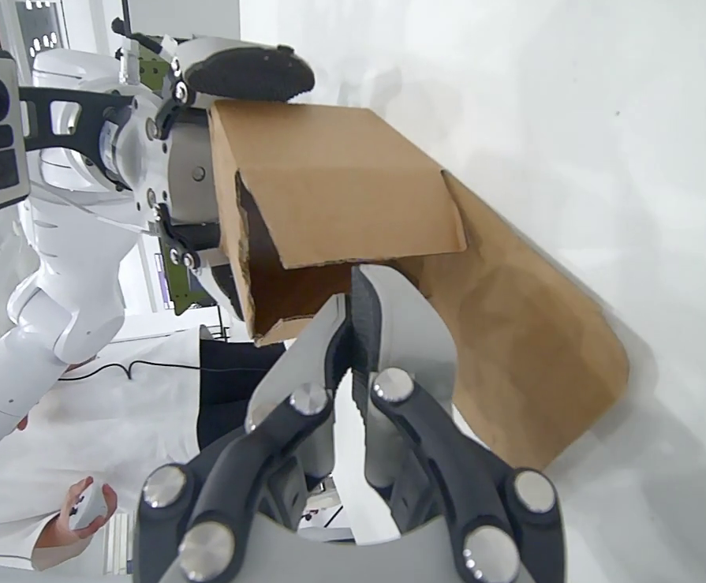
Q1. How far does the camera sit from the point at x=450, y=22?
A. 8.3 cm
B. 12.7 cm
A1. B

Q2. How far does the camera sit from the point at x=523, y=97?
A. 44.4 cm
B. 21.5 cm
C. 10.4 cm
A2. C

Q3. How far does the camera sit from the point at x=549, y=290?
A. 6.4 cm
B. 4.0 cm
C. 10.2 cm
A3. C

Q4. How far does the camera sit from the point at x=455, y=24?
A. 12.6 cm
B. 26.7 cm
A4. A

